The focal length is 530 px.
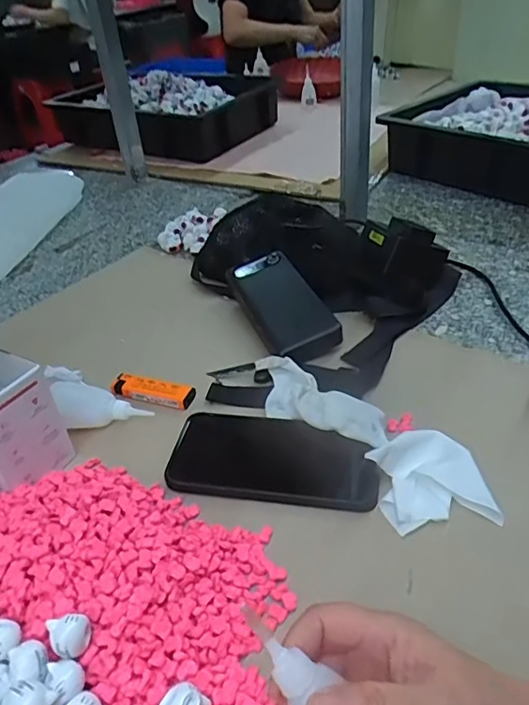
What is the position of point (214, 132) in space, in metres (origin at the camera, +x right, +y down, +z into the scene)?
(-0.098, -0.428, 1.038)

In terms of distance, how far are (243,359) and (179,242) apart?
10.64 inches

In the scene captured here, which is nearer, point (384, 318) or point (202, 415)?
point (202, 415)

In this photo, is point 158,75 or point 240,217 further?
point 158,75

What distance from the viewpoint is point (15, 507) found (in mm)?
371

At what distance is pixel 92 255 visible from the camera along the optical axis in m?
0.771

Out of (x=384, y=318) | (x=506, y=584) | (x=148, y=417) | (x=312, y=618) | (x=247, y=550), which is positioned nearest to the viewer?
(x=312, y=618)

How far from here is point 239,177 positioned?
3.130 feet

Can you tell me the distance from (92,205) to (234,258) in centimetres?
41.7

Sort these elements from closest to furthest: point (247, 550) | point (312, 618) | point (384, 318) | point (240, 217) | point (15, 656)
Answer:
point (312, 618) → point (15, 656) → point (247, 550) → point (384, 318) → point (240, 217)

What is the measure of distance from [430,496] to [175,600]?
188mm

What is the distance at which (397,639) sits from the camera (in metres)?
0.244

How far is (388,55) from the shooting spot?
1573 mm

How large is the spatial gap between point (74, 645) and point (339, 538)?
0.723 feet

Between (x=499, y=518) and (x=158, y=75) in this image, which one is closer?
(x=499, y=518)

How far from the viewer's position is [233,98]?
1157 millimetres

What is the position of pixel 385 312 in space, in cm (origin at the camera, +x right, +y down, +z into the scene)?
(13.0, -4.3, 56.9)

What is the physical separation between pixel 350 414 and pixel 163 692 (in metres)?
0.231

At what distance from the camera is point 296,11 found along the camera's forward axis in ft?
6.689

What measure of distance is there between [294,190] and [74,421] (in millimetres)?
597

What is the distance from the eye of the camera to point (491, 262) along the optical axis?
25.92 inches

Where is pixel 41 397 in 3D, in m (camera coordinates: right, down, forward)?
(-0.170, 0.035, 0.407)

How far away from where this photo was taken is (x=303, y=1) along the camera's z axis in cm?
205.8
